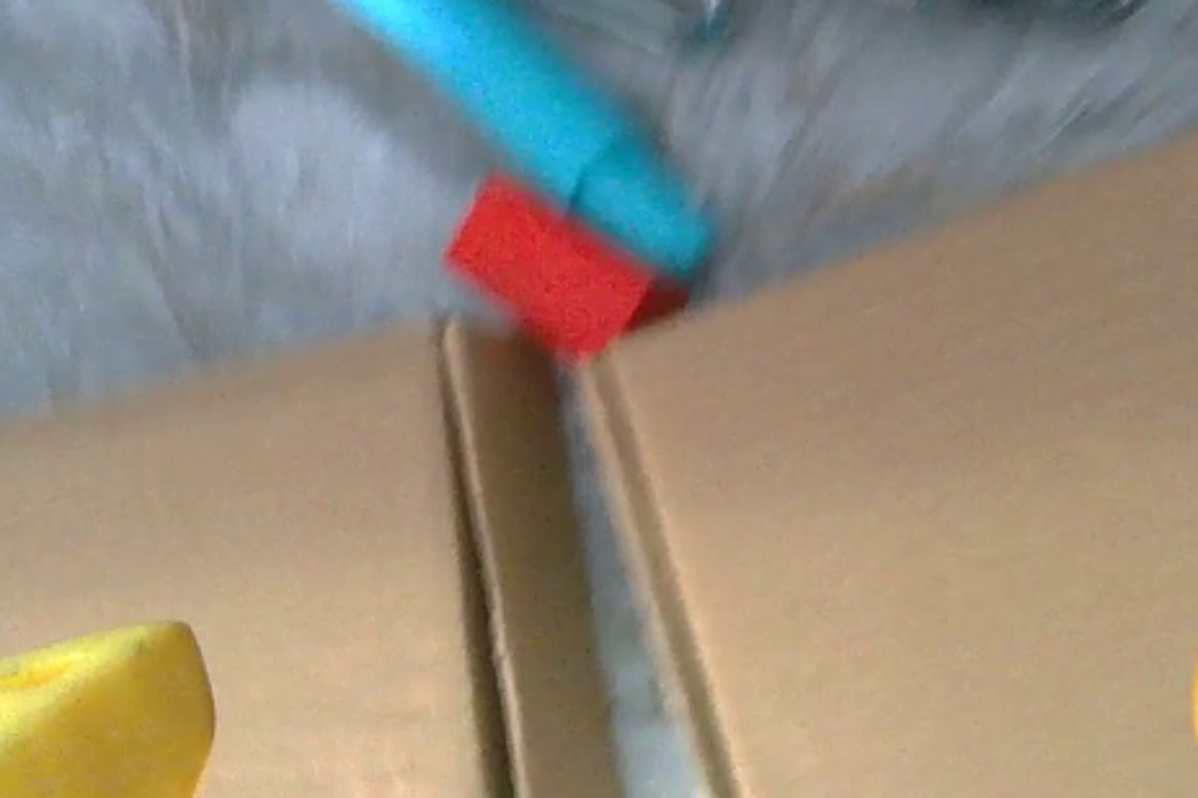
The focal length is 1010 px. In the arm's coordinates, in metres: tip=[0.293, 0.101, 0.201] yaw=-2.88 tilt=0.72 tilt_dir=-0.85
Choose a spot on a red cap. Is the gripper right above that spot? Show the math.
Red cap: at (548, 267)
Going straight down, the gripper lands at: (916, 560)
Gap right in the image ≈ -0.096 m
Gap up in the image ≈ 0.073 m
Image right, in the arm's axes = (cos(yaw), sin(yaw)) = (cos(-2.88), sin(-2.88)) = (-0.966, -0.259)
Image up, in the arm's axes = (-sin(yaw), cos(yaw)) = (0.259, -0.966)
Move = gap right × image right + gap up × image up = -0.096 × (-0.966, -0.259) + 0.073 × (0.259, -0.966) = (0.112, -0.046) m
New position = tip + move = (0.293, 0.101) + (0.112, -0.046) = (0.405, 0.055) m
Length of the move = √(0.112² + (-0.046)²) = 0.121 m
Lined up (within 0.02 m)? 0.121 ≥ 0.02, so no
